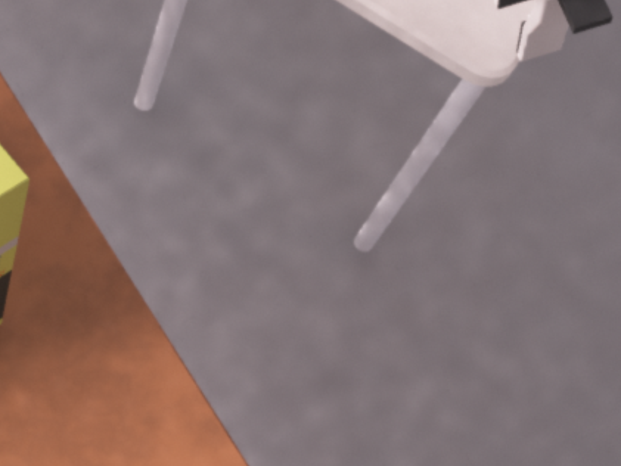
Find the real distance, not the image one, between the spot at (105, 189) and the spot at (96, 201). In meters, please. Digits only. 0.02
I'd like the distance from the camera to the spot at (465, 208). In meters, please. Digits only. 1.98
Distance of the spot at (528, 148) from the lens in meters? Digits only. 2.07
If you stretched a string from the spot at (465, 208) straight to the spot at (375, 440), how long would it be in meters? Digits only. 0.41
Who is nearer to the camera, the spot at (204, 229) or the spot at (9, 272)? spot at (9, 272)
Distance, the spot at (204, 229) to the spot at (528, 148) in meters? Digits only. 0.55
